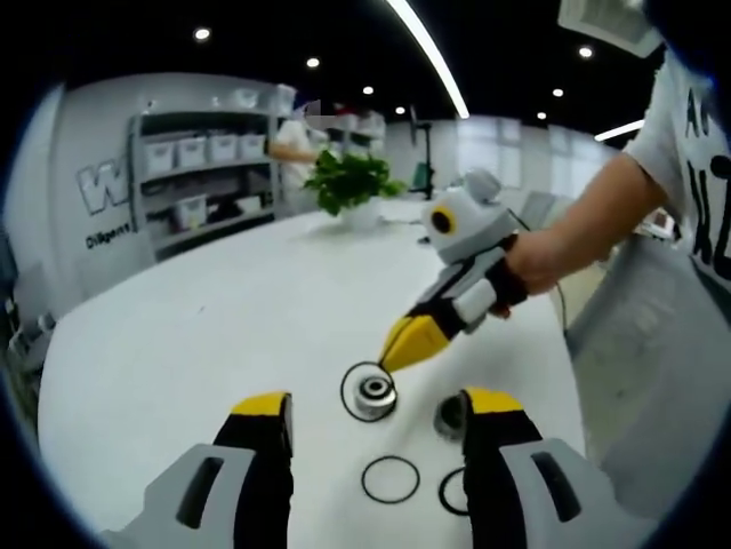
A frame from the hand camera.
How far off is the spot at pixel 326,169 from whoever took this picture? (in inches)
It's about 30.9 in away.

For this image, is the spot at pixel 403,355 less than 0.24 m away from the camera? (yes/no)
Yes.

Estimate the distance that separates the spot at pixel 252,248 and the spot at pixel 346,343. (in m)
I'd say 0.611 m.

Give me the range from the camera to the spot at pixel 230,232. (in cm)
Around 231.8 cm.

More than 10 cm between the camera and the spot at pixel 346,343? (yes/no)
Yes.

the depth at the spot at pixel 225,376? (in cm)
Close to 23.2 cm.

